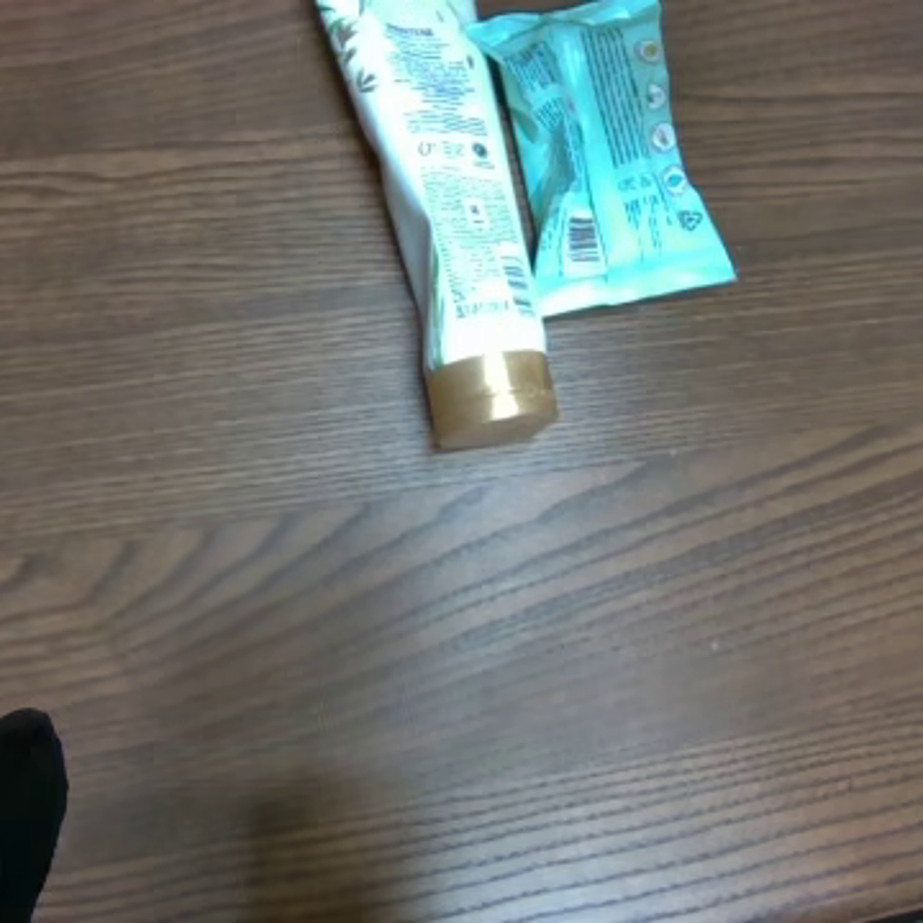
How far am I from the tube @ (411, 60), measured at the fingertips? Measure in metres.
=> Roughly 0.306 meters.
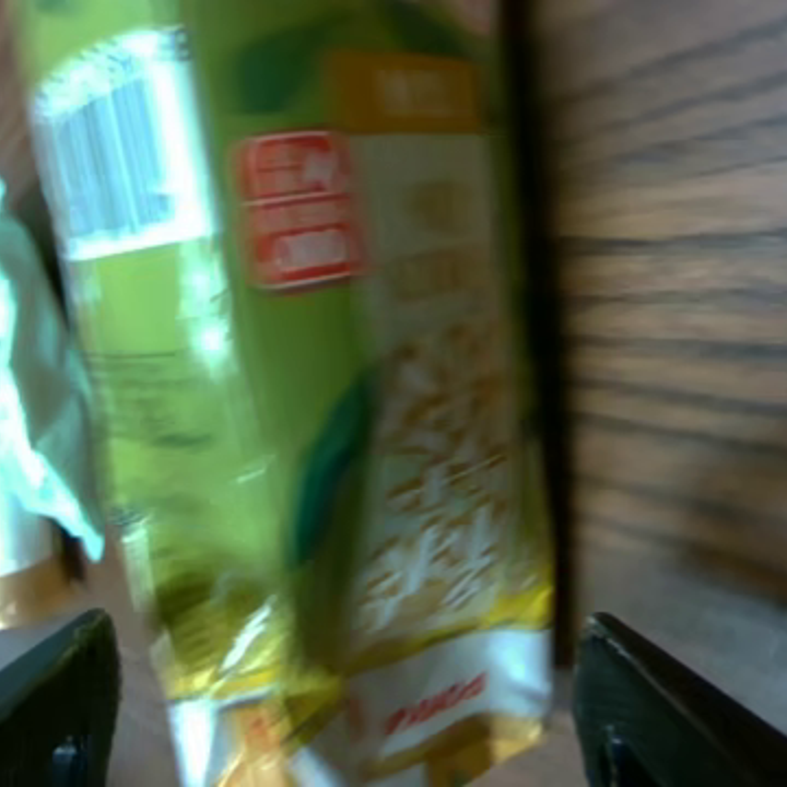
How far am I from the green packet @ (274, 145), measured at the fingertips? Measure in metres.
=> Roughly 0.064 meters.
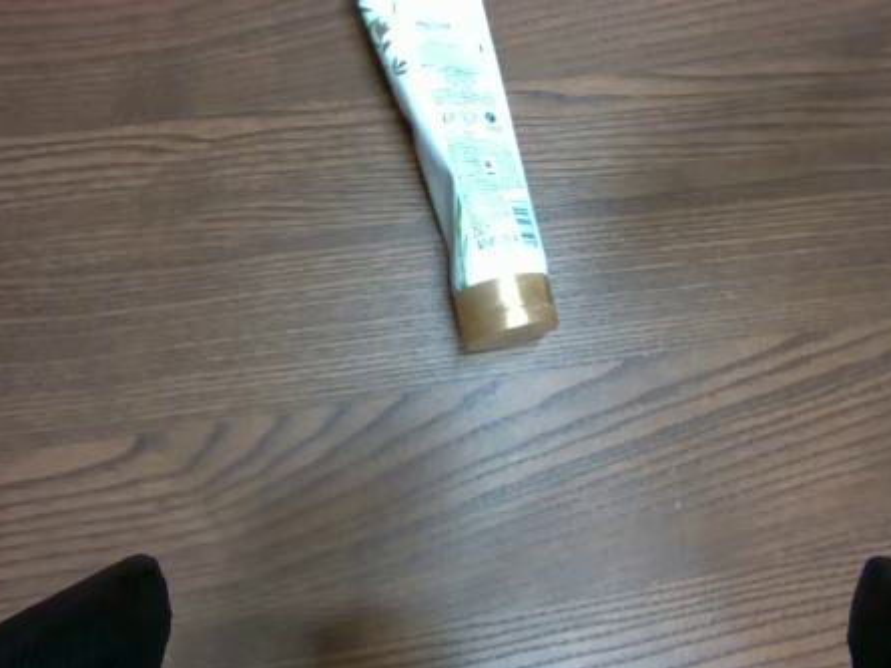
How far am I from the tube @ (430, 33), measured at the fingertips? Measure in metres.
=> Roughly 0.312 meters.
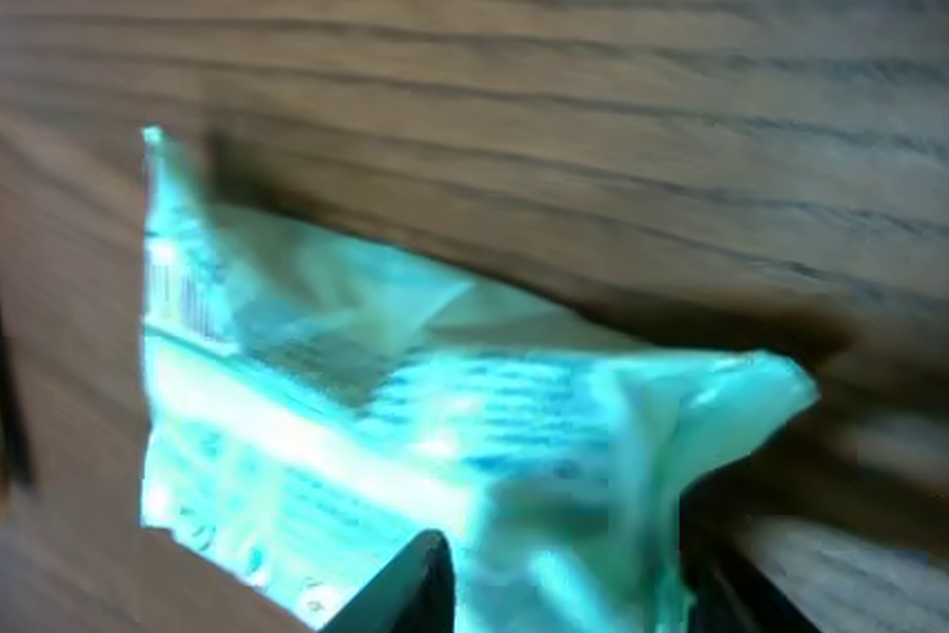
How far am I from the green packet, measured at the fingertips? Measure in metres.
=> Roughly 0.037 meters.
